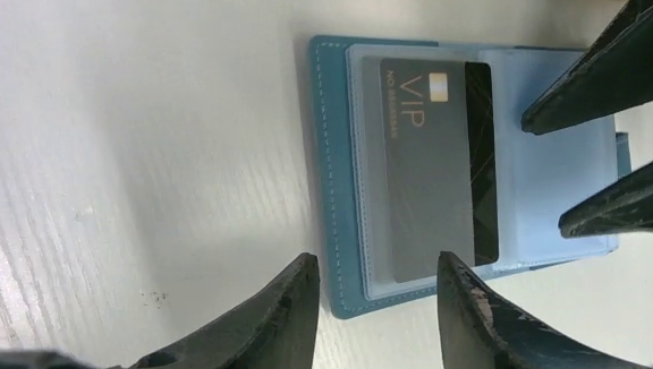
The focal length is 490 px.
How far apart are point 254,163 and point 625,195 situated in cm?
12.6

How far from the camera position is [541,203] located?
20.9 centimetres

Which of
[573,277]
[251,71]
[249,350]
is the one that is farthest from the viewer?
[573,277]

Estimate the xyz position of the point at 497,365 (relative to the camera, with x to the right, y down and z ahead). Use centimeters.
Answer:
(2.4, 2.6, 6.6)

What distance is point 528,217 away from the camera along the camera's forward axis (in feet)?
0.681

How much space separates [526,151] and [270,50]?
11.5 cm

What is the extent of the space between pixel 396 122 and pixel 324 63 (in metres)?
0.034

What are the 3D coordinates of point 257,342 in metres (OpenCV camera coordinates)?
(-0.011, 0.026, 0.083)

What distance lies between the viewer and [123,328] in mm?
161

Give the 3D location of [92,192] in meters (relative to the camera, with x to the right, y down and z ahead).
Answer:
(-0.071, 0.003, 0.158)

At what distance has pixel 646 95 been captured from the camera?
0.183 m

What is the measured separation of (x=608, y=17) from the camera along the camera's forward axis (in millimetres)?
241

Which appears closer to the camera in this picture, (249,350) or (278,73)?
(249,350)

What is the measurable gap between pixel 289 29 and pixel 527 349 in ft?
0.464

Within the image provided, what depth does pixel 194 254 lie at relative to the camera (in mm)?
168

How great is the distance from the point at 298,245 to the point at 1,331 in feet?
0.299

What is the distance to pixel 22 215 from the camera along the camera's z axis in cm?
15.1

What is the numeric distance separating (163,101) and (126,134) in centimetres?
1.6

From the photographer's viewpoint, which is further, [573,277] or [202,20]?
[573,277]

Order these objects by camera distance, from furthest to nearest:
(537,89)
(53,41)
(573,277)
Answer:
(573,277)
(537,89)
(53,41)

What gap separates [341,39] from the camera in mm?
180

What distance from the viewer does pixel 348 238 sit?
0.592ft

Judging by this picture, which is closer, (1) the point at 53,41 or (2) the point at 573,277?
(1) the point at 53,41
